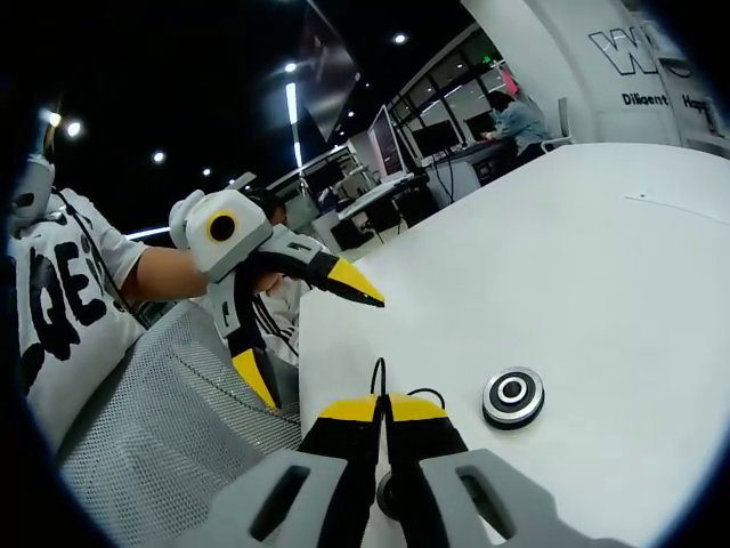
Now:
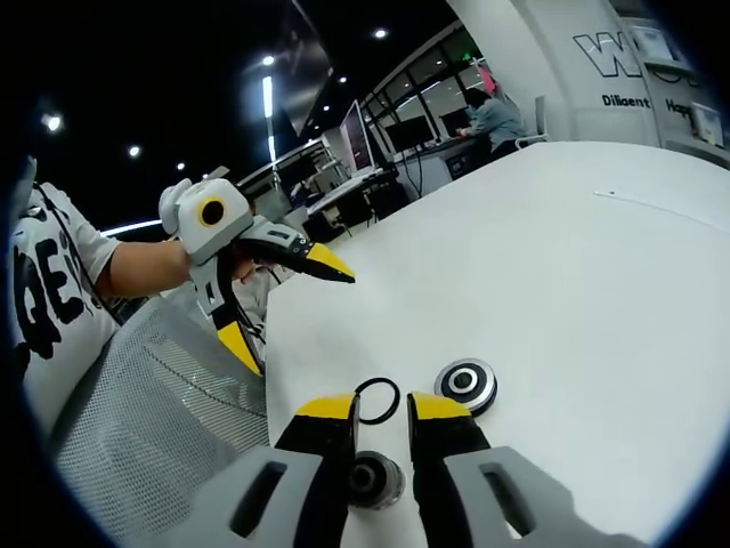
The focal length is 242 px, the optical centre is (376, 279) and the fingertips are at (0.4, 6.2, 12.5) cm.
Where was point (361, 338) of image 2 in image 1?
[397, 348]
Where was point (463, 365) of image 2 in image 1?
[512, 374]
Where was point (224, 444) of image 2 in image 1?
[251, 449]
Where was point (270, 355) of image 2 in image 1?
[303, 362]
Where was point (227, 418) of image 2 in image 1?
[254, 423]
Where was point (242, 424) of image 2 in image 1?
[269, 429]
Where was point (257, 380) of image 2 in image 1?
[284, 388]
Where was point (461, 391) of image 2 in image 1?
[510, 400]
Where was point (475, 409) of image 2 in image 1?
[523, 419]
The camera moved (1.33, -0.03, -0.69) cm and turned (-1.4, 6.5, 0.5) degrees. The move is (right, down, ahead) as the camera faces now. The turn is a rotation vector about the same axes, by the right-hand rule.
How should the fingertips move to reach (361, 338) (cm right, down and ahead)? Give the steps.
Same point in image 1: (397, 348)
Lens distortion: too large to triangulate
Depth by eye ~ 25.8 cm
Right of the camera = (x - centre x) * depth / focal length = (361 - 376) * 25.8 / 242 = -1.6 cm
Down from the camera = (y - centre y) * depth / focal length = (338 - 279) * 25.8 / 242 = 6.3 cm
Offset = (right, down, depth) - fingertips = (-1.6, 6.3, 25.8) - (0.4, 6.2, 12.5) = (-2.0, 0.1, 13.3) cm
Between the fingers? no
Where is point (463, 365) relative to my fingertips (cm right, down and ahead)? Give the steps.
Same point in image 1: (512, 374)
Lens distortion: too large to triangulate
Depth by eye ~ 15.0 cm
Right of the camera ~ 6.0 cm
Down from the camera ~ 5.9 cm
Offset = (right, down, depth) - fingertips = (6.0, 5.9, 15.0) - (0.4, 6.2, 12.5) = (5.6, -0.3, 2.5) cm
Between the fingers? no
